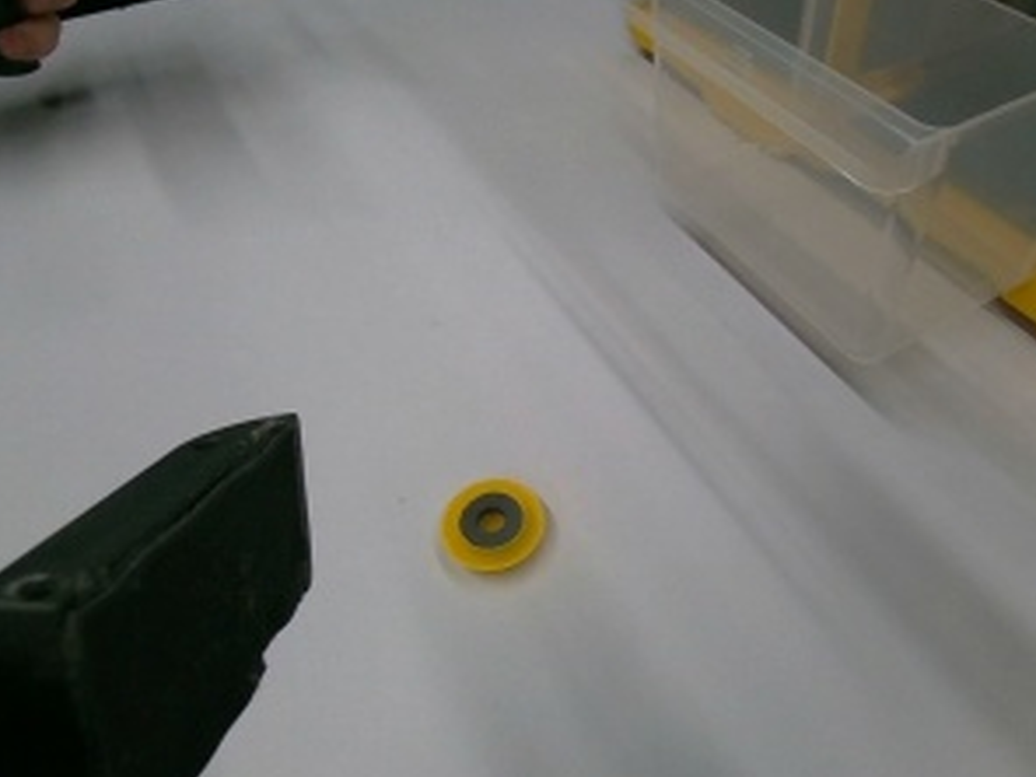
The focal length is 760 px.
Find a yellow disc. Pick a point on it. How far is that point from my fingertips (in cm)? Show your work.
Where the fingertips would meet: at (661, 425), depth ≈ 11.2 cm
Yellow disc: at (495, 512), depth ≈ 22.2 cm
Forward = object depth - fingertip depth = 22.2 - 11.2 = 11.0 cm
Right of the fingertips ≈ -4.0 cm
Down from the fingertips ≈ 3.2 cm
Distance = √(forward² + right² + down²) = √(11.0² + (-4.0)² + 3.2²) = 12.1 cm
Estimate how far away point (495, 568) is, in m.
0.208
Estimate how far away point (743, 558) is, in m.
0.212
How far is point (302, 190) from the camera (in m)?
0.333
